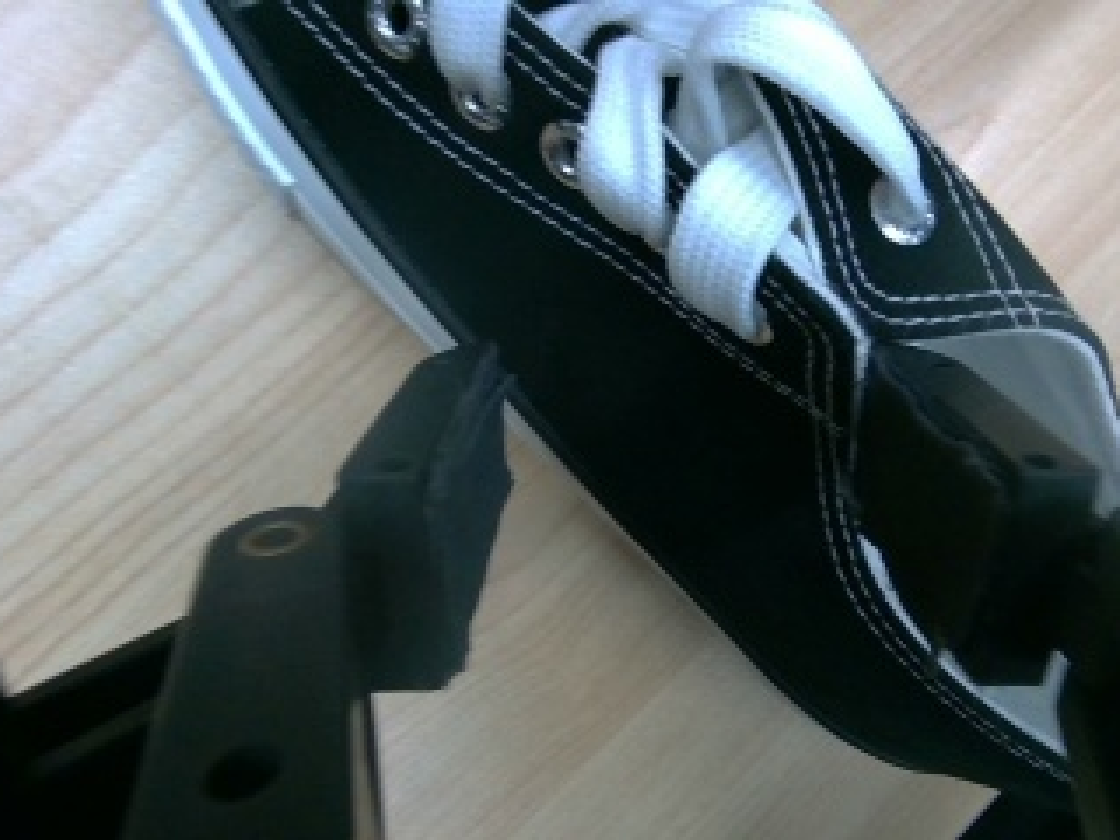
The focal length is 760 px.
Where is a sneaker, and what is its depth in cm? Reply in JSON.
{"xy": [631, 187], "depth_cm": 10.2}
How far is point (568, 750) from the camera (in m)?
0.161
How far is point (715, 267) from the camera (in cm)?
10.3
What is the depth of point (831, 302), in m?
0.105
